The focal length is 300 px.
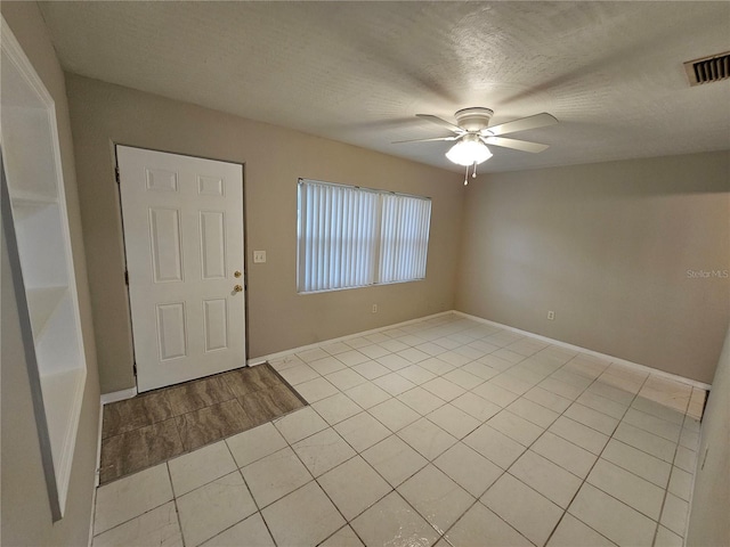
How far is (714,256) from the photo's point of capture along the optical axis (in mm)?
2939

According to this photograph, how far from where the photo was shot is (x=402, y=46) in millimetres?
1511

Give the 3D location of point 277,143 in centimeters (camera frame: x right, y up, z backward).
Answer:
(-84, 125, -288)

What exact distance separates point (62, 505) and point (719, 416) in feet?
9.92

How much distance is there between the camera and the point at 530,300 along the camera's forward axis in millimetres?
4246

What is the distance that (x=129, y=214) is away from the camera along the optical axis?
2.28 meters

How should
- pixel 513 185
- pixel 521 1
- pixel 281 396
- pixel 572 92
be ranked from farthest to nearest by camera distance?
pixel 513 185
pixel 281 396
pixel 572 92
pixel 521 1

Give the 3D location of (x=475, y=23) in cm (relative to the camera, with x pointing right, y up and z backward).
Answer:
(48, 110, -132)

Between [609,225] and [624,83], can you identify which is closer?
[624,83]

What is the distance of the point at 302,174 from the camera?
310 cm

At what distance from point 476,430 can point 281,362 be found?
1.95m

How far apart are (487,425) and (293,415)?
1.51 meters

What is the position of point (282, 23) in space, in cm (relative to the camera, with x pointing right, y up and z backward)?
(-38, 116, -139)

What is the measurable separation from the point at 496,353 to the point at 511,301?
44.9 inches

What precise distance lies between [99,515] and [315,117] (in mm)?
2915

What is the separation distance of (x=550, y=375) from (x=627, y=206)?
210 centimetres

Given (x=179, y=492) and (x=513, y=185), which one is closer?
(x=179, y=492)

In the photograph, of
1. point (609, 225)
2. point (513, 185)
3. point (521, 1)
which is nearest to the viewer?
point (521, 1)

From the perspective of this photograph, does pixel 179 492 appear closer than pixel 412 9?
No

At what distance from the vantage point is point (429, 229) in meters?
4.58

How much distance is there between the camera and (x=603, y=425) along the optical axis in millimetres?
2396

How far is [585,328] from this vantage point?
3.76 m

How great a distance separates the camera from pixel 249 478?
1.77 metres
